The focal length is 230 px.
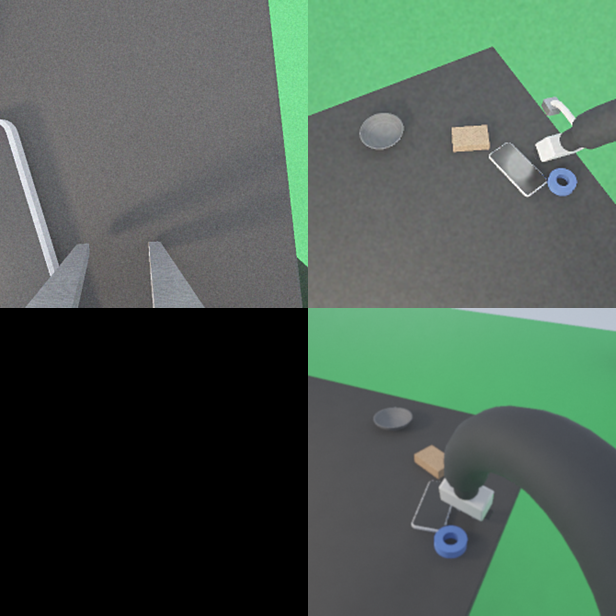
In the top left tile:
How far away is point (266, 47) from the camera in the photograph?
0.112 m

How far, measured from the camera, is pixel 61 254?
12.3 cm

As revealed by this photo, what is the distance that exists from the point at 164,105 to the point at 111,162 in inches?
1.60

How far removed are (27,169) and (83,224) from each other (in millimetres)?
43

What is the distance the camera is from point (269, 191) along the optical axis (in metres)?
0.114

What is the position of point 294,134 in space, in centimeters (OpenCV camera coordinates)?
(53.5, -7.3, 90.9)

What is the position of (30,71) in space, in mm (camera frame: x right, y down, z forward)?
(-68, -46, 121)

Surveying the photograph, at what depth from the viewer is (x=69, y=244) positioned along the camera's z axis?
123 millimetres

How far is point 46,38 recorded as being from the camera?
120 mm

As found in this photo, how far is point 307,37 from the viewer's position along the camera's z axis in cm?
89.4

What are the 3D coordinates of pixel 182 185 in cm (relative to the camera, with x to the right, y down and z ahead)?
(1.4, 1.6, 11.7)

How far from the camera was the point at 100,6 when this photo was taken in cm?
11.7

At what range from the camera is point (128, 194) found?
11.9 centimetres

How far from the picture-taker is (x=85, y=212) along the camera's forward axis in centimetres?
12.1

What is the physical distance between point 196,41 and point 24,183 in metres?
0.114
